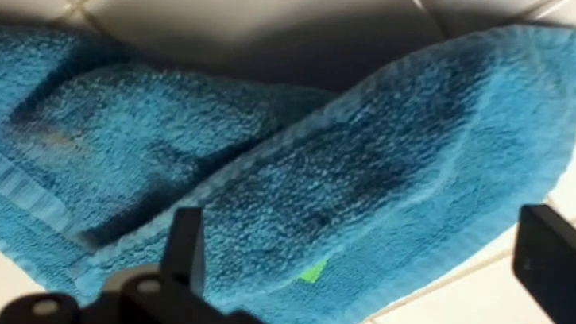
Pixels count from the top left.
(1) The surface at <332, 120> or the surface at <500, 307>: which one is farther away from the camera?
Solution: The surface at <500, 307>.
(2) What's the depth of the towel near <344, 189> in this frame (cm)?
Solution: Approx. 20.5 centimetres.
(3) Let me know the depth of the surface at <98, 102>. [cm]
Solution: Approx. 22.0 centimetres.
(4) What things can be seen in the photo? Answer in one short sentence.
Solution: A blue towel, a small bright green patch, a pale tiled surface and the dark jaws of a gripper are in view.
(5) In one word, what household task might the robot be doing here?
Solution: Folding
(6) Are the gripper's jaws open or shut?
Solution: The gripper's jaws are open.
